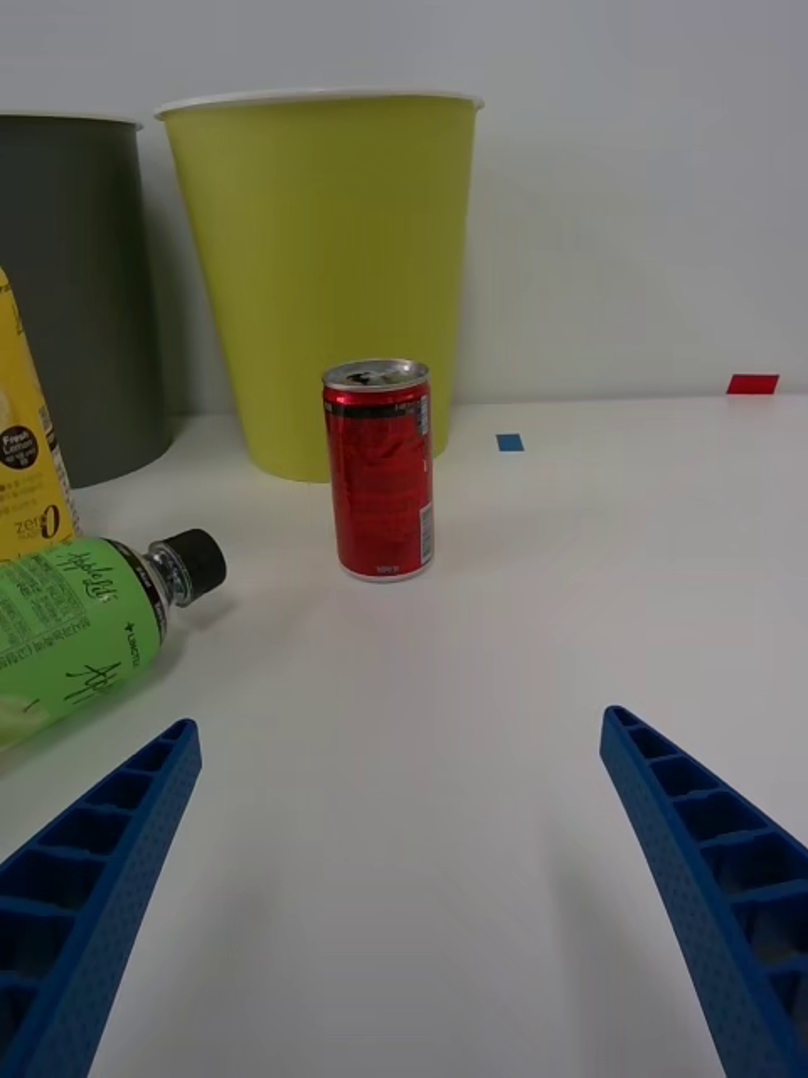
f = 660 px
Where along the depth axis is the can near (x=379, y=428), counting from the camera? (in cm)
Approximately 30.1 cm
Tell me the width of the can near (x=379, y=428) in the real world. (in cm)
Approximately 4.9 cm
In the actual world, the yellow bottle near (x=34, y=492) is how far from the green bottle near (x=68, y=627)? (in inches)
Approximately 4.7 in
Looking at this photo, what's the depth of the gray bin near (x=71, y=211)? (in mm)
Approximately 393 mm
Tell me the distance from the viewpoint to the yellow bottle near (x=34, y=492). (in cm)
Approximately 32.3 cm
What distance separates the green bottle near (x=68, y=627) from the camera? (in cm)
Approximately 23.6 cm
